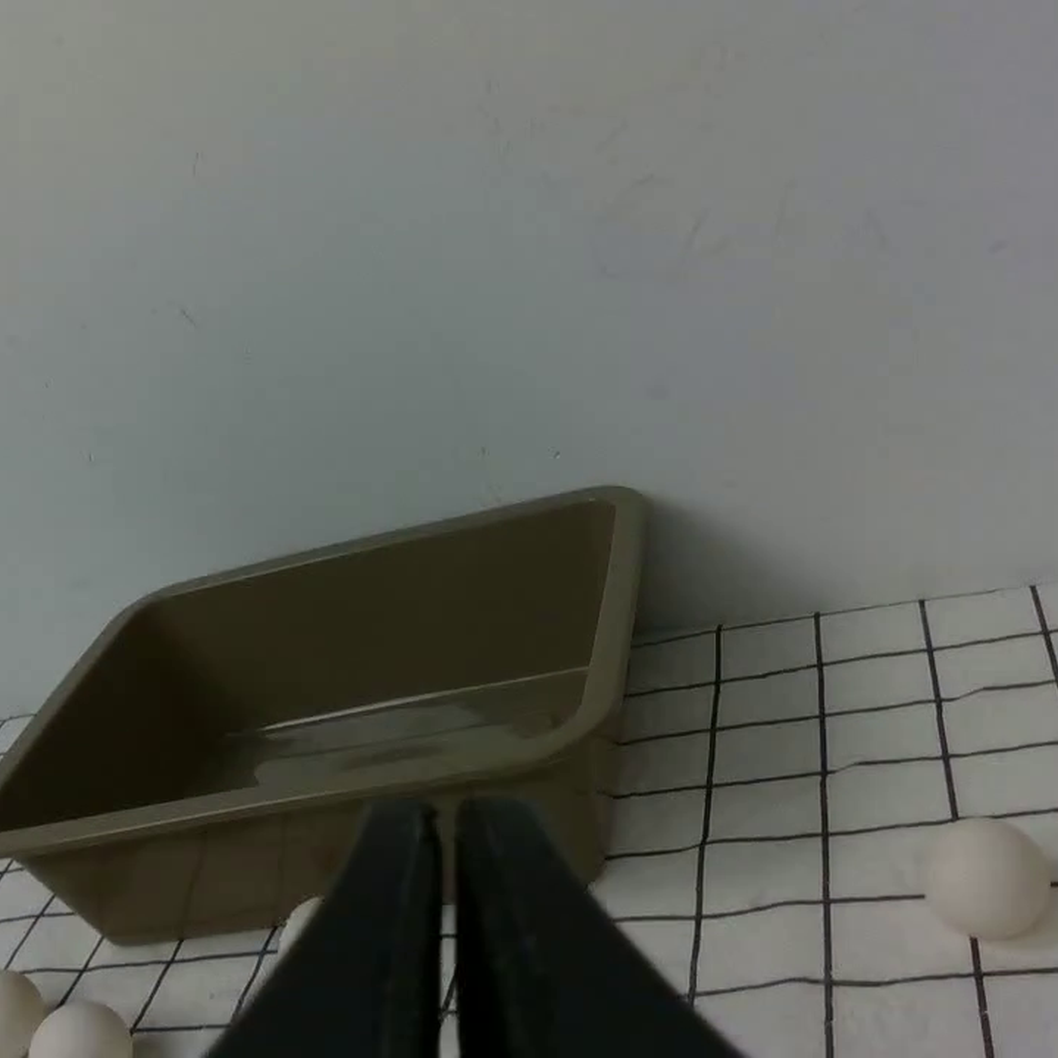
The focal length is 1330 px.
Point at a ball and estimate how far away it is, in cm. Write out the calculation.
Position in the image: (989, 872)
Edge pixels: (987, 819), (987, 938)
Size in pixels = 938 - 819 = 119 px
Actual size ≈ 3.9 cm
Depth = focal length × actual size / size in pixels = 1330 × 3.9 / 119 = 43.6 cm
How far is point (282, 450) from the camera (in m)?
0.72
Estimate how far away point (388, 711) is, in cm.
72.9
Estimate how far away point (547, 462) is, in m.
0.68
